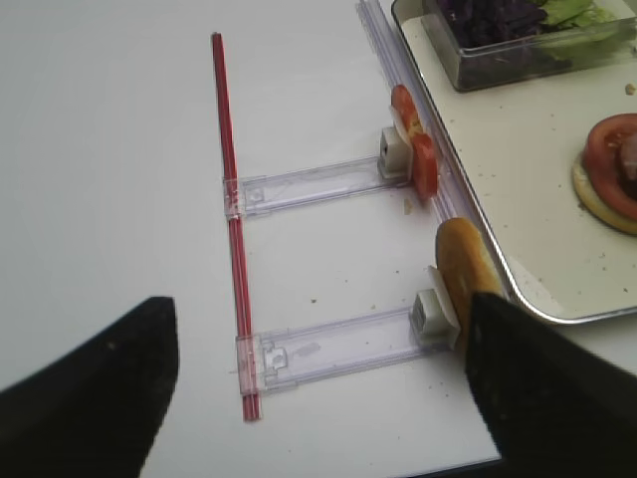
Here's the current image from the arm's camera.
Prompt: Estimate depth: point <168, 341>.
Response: About 0.117 m

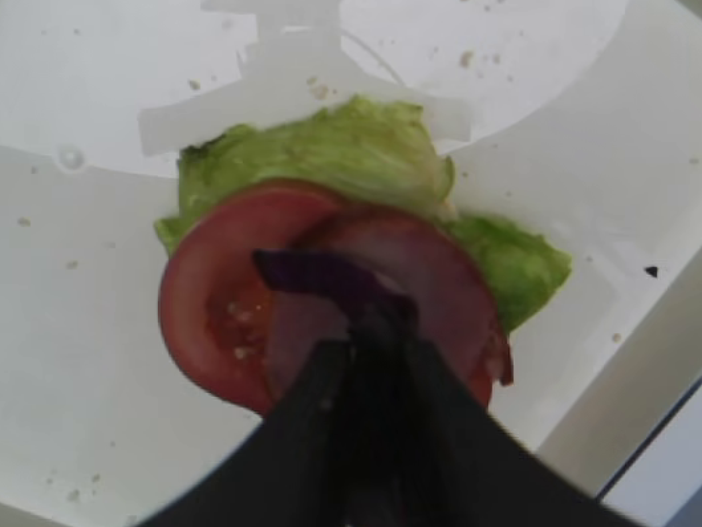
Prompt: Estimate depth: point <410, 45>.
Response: About 0.165 m

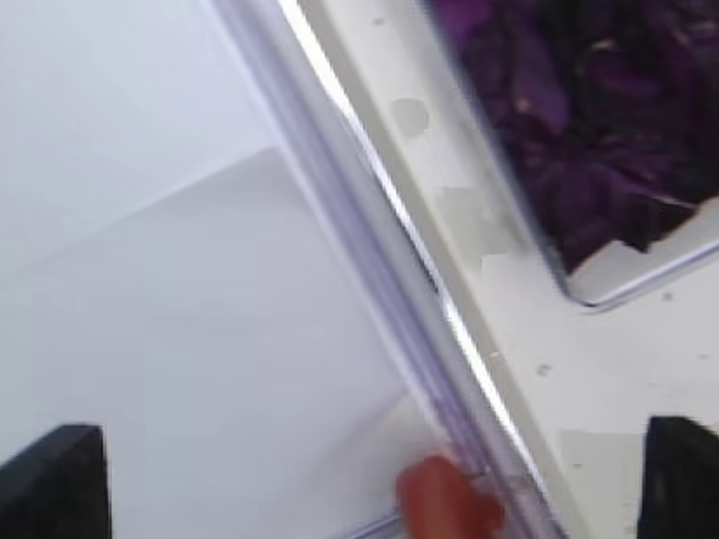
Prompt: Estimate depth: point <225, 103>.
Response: About 0.268 m

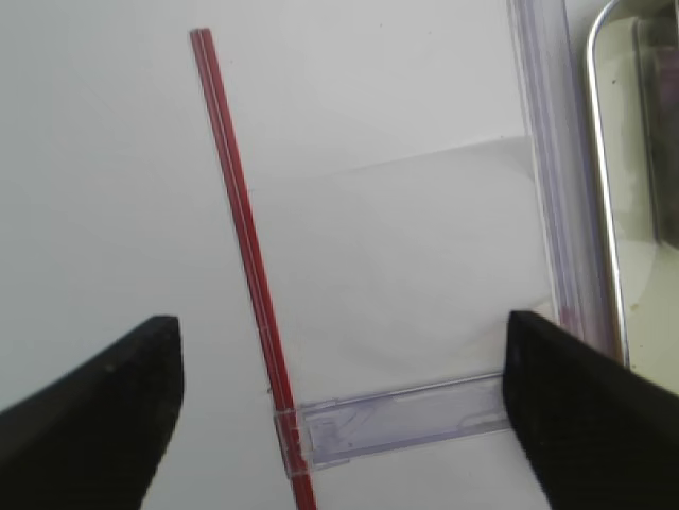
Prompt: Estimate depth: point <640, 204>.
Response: About 0.280 m

